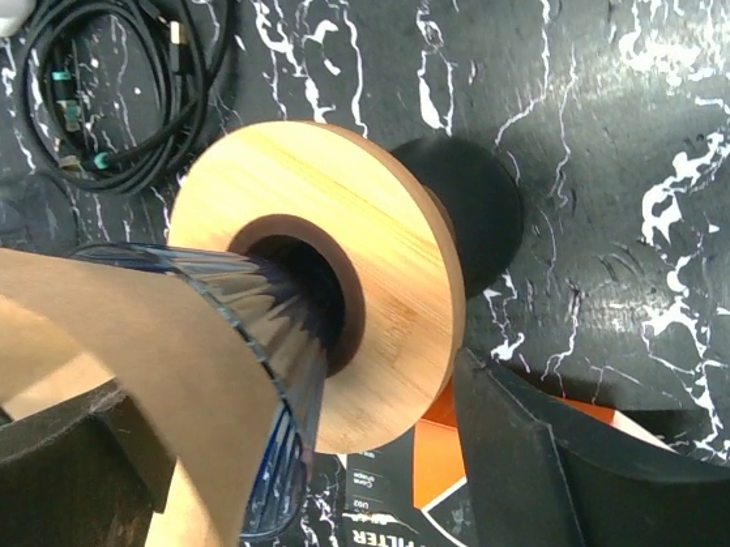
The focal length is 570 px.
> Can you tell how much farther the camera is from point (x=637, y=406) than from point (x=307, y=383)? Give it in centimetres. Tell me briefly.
Around 14.0 cm deeper.
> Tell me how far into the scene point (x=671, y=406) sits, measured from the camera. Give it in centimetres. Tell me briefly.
The camera is 28.3 cm from point (x=671, y=406).
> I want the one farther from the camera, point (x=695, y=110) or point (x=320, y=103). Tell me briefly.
Point (x=320, y=103) is more distant.
